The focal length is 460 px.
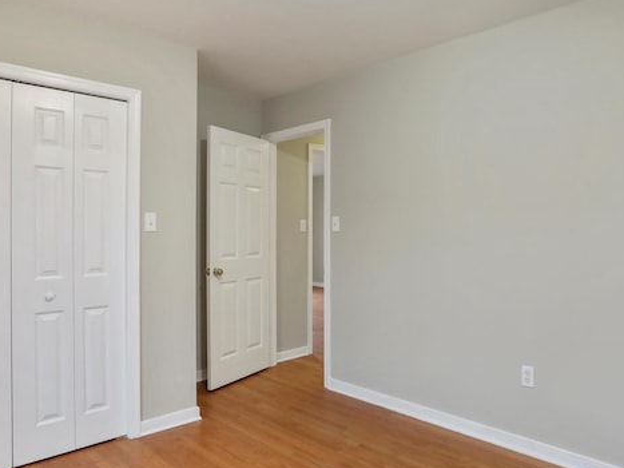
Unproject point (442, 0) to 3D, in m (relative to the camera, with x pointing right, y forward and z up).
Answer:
(0.70, 2.38, 1.24)

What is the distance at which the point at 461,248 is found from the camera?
9.56 feet

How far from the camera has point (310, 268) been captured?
4788mm

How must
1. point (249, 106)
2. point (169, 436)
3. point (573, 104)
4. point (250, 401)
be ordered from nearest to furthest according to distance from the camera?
point (573, 104) → point (169, 436) → point (250, 401) → point (249, 106)

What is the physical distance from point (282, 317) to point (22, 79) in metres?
2.90

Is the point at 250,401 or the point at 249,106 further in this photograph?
the point at 249,106

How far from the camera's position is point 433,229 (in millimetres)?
3056

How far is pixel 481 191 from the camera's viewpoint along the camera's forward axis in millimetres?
2806

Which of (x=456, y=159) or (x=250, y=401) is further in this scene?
(x=250, y=401)

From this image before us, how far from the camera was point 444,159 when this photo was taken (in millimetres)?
2985

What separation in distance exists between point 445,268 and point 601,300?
2.96ft

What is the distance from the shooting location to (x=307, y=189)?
4729 mm

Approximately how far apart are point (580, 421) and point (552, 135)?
1.52 m

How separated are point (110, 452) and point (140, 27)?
246 centimetres

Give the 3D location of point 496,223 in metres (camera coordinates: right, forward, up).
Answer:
(1.11, 2.75, 0.06)

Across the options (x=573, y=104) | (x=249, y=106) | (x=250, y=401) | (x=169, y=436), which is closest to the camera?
(x=573, y=104)

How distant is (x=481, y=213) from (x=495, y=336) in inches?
29.0

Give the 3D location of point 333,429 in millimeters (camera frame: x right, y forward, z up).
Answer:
(138, 2979, -1220)

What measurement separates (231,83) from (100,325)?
2154 millimetres

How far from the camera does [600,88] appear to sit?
2319mm

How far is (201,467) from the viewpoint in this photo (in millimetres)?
2513

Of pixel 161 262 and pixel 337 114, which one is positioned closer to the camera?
pixel 161 262

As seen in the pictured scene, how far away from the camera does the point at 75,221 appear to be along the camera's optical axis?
2652 mm
